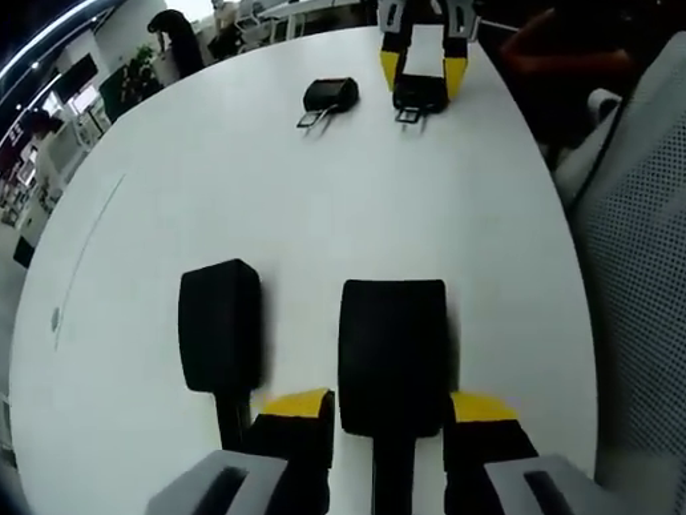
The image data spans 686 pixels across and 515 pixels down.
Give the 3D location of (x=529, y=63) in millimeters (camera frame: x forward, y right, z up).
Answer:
(472, 454, 506)

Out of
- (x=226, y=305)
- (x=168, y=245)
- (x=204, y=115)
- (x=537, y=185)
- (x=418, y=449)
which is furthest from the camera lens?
(x=204, y=115)

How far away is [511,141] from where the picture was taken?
0.651ft

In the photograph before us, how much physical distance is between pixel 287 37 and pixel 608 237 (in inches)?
76.88

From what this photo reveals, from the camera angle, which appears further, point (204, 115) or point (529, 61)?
point (529, 61)

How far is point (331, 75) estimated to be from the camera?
0.319m

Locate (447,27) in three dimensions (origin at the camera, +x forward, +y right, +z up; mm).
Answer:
(189, 90, 222)

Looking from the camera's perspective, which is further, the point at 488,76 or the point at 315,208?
the point at 488,76

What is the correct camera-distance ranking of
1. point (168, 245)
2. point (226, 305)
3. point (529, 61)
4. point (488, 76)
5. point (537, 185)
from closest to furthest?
point (226, 305)
point (537, 185)
point (168, 245)
point (488, 76)
point (529, 61)

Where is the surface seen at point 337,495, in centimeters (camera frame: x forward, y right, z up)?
(10.7, -0.9, -12.2)

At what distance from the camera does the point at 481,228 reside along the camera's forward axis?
0.164 m

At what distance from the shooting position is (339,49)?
37.7 centimetres

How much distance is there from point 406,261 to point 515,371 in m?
0.090

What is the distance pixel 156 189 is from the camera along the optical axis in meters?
0.273

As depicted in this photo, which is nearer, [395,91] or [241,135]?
[395,91]

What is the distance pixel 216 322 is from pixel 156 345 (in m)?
0.087

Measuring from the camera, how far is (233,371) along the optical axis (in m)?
0.133

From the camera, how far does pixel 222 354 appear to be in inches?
5.30

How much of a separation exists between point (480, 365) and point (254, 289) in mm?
136

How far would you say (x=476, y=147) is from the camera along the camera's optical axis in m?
0.202

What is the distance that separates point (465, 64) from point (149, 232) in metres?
0.353

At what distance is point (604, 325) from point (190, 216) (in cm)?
33.4

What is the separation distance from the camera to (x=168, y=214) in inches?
9.50
